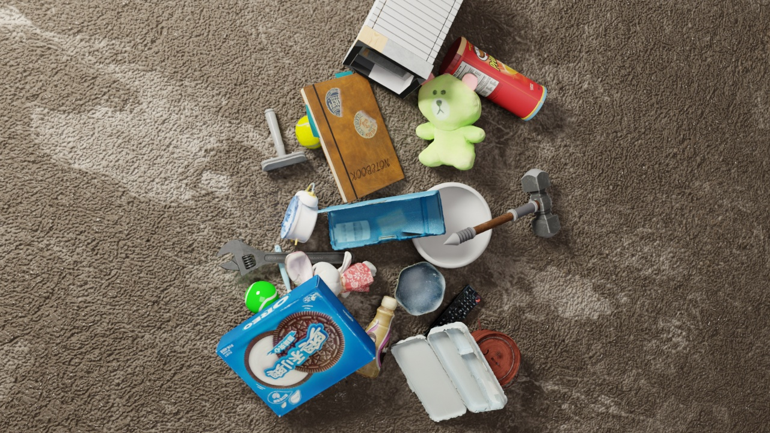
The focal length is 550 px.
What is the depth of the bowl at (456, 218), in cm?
115.5
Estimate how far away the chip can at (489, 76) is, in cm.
115.3
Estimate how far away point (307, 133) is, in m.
1.052
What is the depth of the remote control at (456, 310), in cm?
119.3
